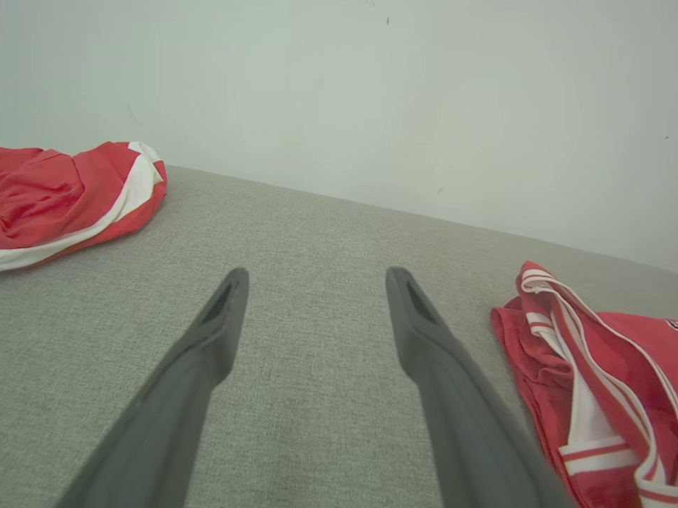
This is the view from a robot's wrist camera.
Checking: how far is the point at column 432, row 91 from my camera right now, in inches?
23.5 inches.
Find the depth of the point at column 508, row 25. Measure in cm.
55.8 centimetres.
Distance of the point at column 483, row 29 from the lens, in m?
0.560 metres.
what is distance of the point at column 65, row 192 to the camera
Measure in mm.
263 millimetres.
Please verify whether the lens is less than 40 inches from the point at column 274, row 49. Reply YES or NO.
YES.
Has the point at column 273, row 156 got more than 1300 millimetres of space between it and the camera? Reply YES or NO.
NO.
